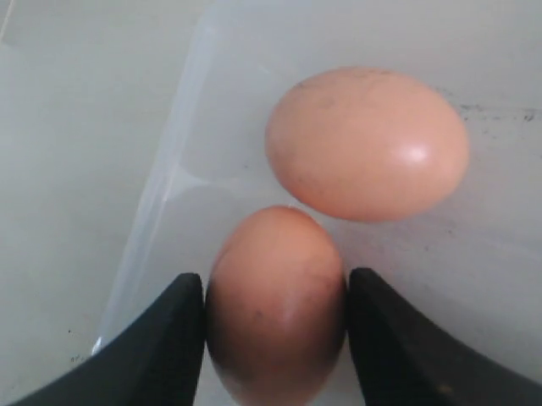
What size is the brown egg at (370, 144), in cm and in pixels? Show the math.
Real size ≈ 5.2 cm
Edge pixels: (266, 134), (468, 155)
Apparent size = √((468 − 266)² + (155 − 134)²) = 203 px
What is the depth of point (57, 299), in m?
0.260
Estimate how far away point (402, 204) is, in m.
0.097
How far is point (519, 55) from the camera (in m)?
0.119
